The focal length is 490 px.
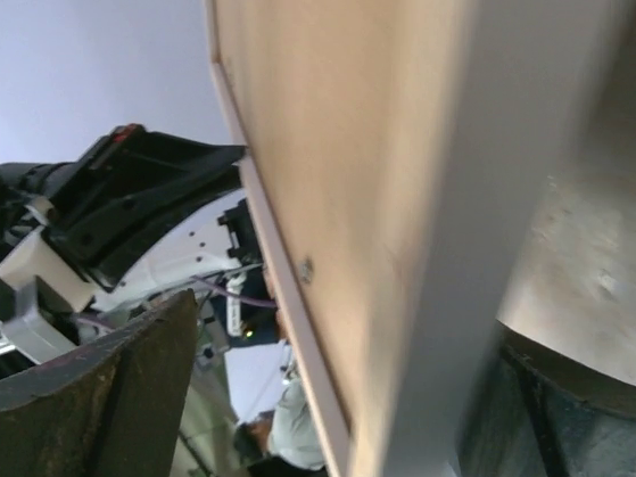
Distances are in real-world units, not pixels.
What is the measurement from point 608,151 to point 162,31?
0.82 metres

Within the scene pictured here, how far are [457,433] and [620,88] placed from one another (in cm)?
8.8

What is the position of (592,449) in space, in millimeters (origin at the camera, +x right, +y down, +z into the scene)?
(35, 27, 62)

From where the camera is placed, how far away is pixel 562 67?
60 millimetres

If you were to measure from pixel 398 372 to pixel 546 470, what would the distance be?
29 millimetres

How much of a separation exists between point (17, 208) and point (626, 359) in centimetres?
36.4

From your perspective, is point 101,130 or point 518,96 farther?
point 101,130

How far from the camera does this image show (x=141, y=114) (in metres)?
0.86

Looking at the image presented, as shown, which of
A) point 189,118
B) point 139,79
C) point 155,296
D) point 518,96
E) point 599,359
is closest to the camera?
point 518,96

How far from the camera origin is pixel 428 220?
7.2cm

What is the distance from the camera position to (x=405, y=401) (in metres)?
0.10

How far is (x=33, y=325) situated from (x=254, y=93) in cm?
18.7

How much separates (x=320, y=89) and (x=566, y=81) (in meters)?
0.12

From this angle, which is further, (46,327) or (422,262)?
(46,327)

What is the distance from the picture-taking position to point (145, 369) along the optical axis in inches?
4.07

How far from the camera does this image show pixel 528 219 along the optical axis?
0.07 m

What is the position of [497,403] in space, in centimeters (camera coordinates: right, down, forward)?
(3.5, 3.2, 9.6)

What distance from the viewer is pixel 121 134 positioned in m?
0.34

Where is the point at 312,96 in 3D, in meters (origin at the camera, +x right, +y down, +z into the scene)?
(-0.002, -0.053, 0.183)

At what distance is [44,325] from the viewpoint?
280mm

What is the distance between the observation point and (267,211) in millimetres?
270

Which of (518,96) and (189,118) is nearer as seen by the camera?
(518,96)

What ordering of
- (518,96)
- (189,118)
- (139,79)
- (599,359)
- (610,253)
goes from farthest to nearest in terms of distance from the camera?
1. (189,118)
2. (139,79)
3. (599,359)
4. (610,253)
5. (518,96)
